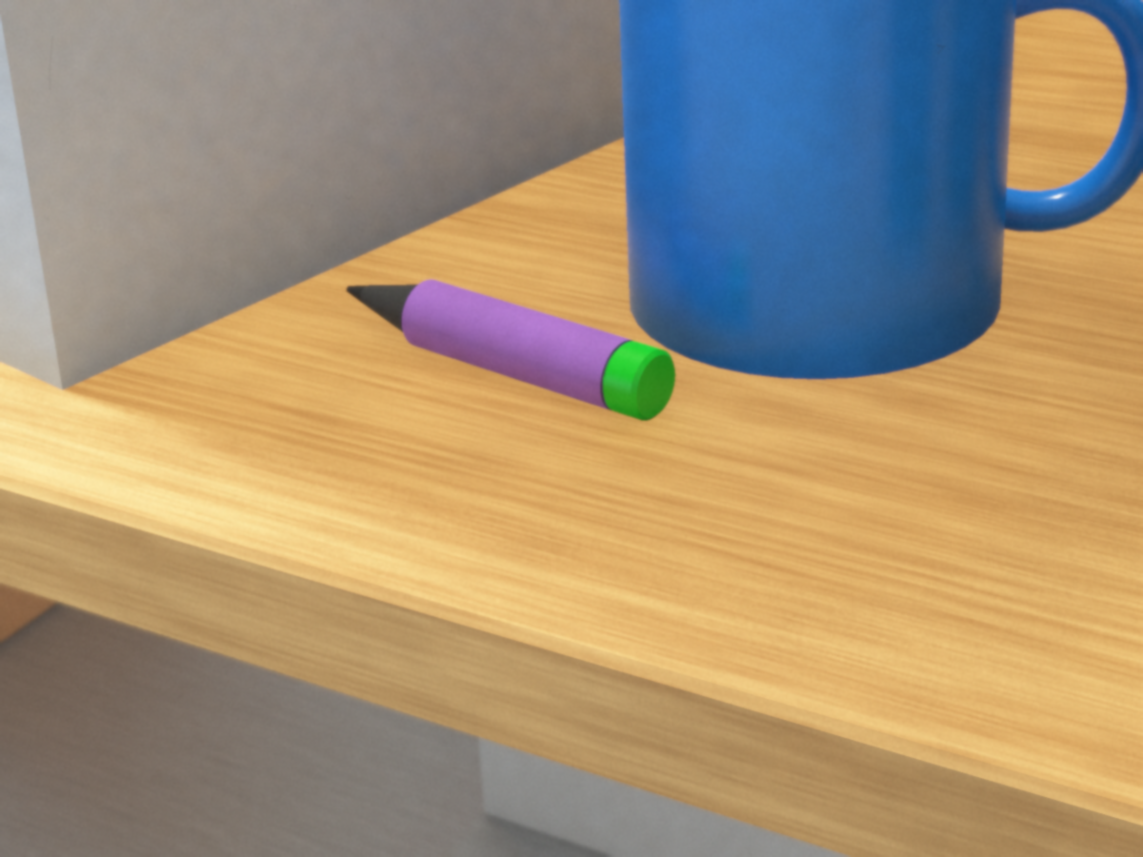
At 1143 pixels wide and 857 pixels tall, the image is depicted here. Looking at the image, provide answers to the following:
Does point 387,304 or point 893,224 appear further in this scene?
point 387,304

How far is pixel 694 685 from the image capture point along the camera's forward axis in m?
0.423

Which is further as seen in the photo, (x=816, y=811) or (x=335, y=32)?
(x=335, y=32)

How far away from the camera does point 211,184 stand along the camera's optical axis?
55.6cm

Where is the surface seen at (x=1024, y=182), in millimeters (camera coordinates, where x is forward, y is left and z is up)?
(627, -125, 68)

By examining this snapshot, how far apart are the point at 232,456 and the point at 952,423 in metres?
0.160

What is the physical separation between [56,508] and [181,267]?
0.278ft

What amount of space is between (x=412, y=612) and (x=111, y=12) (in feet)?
0.538

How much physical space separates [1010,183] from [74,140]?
0.843 ft

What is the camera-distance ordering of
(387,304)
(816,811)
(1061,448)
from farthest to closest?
(387,304)
(1061,448)
(816,811)

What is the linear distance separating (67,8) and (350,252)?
0.378ft

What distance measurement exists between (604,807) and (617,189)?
1199 mm

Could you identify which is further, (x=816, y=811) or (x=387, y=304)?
(x=387, y=304)

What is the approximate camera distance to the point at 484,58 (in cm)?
61.6

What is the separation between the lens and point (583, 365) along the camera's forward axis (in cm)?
51.1

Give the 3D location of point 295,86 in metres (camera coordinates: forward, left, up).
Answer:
(0.567, 0.069, 0.085)

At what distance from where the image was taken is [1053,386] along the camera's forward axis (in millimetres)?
520

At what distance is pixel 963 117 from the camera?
509mm

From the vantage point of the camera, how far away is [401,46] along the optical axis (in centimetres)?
59.1

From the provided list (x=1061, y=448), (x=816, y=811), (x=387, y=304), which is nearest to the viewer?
(x=816, y=811)

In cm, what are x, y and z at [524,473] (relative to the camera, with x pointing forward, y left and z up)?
(49.4, 1.0, -1.0)

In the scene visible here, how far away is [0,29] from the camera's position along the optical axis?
19.62 inches

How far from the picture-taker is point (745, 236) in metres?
0.515
